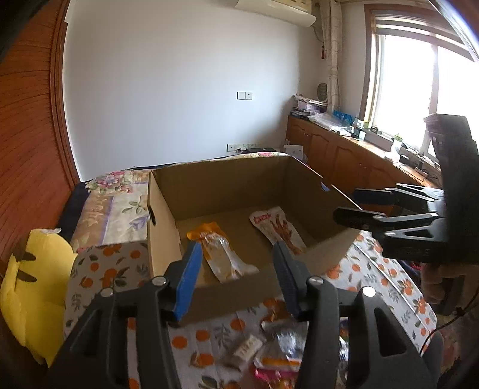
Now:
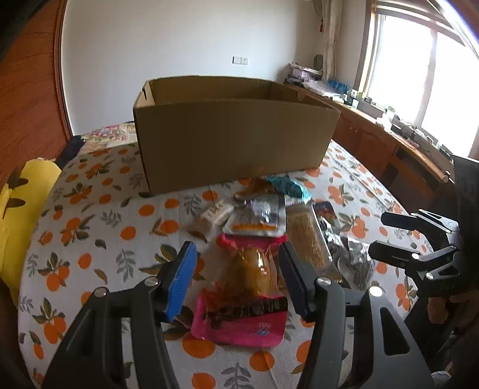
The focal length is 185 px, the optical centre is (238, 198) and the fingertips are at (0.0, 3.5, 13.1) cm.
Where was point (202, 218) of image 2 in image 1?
[236, 356]
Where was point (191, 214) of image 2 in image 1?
[223, 347]
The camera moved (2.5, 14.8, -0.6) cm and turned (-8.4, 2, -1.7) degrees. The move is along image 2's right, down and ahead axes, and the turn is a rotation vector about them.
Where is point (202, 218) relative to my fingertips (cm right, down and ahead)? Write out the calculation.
Same point in image 1: (236, 356)
Lens distortion: too large to triangulate
Depth: about 19.9 cm
Right of the camera = (x - centre x) * depth / focal length = (202 - 238) * 19.9 / 185 = -3.9 cm
Down from the camera = (y - centre y) * depth / focal length = (218 - 198) * 19.9 / 185 = 2.2 cm
Offset = (right, down, depth) - fingertips = (-3.9, 2.2, 19.9) - (0.0, 3.5, 13.1) = (-3.9, -1.3, 6.8) cm
If I closed now, would that point be between the fingertips? no
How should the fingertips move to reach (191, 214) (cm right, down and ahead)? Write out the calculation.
Same point in image 1: (223, 347)
Lens distortion: too large to triangulate
Depth: about 21.6 cm
Right of the camera: about -5.6 cm
Down from the camera: about 2.0 cm
Offset = (right, down, depth) - fingertips = (-5.6, 2.0, 21.6) - (0.0, 3.5, 13.1) = (-5.6, -1.5, 8.5) cm
If I closed now, would that point be between the fingertips? no
